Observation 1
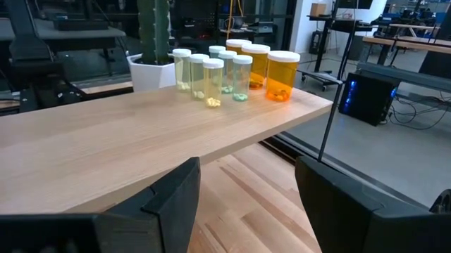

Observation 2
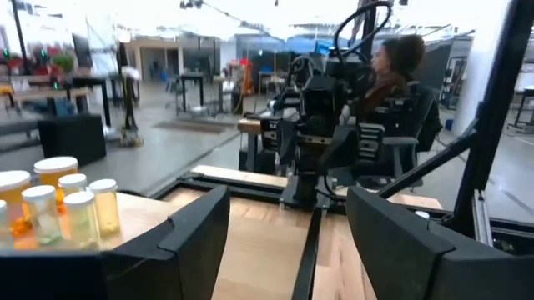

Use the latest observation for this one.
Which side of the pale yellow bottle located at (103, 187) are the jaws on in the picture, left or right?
right
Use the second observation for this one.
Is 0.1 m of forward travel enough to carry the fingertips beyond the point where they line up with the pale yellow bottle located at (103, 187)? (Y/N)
N
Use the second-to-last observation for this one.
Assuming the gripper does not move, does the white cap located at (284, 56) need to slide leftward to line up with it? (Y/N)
Y
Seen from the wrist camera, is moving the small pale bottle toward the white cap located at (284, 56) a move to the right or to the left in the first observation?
right
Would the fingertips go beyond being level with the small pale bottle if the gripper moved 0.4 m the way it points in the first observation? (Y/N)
Y
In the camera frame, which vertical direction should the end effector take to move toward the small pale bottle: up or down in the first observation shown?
up
